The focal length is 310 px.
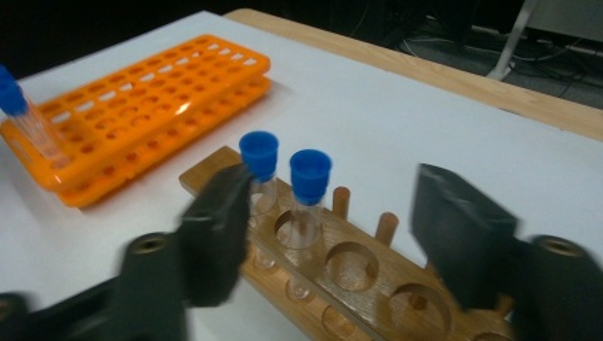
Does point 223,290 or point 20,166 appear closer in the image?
point 223,290

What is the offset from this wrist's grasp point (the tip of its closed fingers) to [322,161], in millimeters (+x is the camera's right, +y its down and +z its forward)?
(-1, -10, 8)

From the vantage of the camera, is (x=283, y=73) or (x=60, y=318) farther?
(x=283, y=73)

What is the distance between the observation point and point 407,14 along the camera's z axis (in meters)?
1.76

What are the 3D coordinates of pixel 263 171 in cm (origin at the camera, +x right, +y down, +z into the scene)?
(-1.5, 0.1, 12.9)

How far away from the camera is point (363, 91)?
0.38m

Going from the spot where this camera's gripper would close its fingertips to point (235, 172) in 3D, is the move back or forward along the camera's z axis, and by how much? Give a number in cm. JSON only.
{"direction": "back", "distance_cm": 1.9}

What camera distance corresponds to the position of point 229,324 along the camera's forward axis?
0.20 meters

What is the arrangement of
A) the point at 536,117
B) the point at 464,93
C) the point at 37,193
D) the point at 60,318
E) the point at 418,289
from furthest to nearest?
the point at 464,93, the point at 536,117, the point at 37,193, the point at 418,289, the point at 60,318

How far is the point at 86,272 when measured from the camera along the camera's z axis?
22.9cm

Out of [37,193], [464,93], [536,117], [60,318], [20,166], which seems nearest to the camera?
[60,318]

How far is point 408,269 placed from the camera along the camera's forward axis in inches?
5.06

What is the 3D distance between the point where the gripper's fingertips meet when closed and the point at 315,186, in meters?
0.006

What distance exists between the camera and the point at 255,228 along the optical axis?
14.8 centimetres

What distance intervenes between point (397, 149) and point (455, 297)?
237 millimetres

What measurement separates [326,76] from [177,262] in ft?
1.23

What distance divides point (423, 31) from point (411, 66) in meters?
1.75

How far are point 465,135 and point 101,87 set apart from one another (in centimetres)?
38.2

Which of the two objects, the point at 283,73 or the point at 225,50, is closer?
the point at 225,50

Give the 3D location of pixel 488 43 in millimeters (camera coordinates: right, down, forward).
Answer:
(1090, -737, 1784)

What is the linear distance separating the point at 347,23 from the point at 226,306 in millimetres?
1538

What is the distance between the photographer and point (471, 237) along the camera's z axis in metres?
0.07

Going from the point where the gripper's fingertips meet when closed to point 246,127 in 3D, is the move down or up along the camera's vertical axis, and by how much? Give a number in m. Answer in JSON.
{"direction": "up", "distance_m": 0.054}

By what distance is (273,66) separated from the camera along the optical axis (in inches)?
16.99

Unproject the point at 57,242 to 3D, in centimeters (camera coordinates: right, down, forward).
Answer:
(-19.7, 5.9, 24.8)

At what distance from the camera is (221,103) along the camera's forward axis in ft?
1.09

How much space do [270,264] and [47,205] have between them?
0.22 meters
